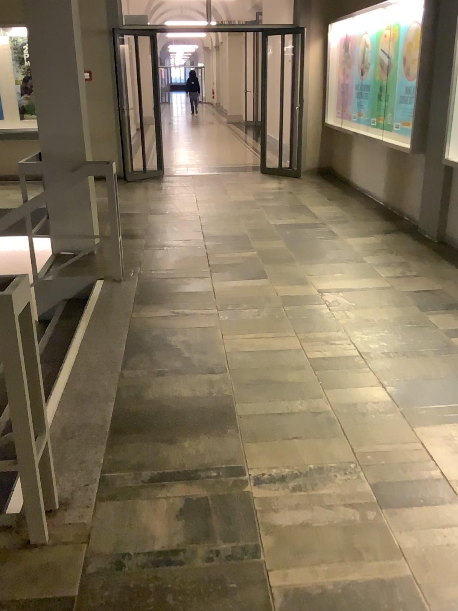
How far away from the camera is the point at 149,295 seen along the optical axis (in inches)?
169

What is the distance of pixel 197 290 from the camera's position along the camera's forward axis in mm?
4392

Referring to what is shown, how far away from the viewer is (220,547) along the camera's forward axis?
2017 mm

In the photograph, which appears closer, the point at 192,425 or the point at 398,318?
the point at 192,425

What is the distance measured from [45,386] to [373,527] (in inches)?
70.5

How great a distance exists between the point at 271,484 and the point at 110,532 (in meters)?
0.62

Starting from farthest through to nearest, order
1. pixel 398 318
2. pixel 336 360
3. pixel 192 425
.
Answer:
pixel 398 318, pixel 336 360, pixel 192 425

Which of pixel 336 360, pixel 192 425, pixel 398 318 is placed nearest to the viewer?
pixel 192 425

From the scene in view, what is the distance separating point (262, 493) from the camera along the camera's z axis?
227 centimetres

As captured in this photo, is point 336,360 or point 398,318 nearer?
point 336,360

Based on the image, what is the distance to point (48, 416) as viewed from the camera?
2.68m

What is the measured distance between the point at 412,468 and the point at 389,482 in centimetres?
14

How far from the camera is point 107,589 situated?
6.07ft

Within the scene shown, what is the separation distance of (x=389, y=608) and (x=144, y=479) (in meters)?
1.02

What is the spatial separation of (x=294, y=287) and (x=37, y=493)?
9.04 ft

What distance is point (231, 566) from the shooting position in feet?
6.35

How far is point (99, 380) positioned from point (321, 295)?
1.80 metres

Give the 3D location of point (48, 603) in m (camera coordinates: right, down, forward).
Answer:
(-0.54, 0.89, 1.80)

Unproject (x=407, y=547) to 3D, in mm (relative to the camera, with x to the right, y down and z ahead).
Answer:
(591, 803, 1999)

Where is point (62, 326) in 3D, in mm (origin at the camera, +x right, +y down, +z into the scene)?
(-1072, 137, 3875)

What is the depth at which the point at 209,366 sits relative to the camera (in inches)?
129

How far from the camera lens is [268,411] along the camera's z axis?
9.29 feet

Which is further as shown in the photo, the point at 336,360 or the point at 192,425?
the point at 336,360
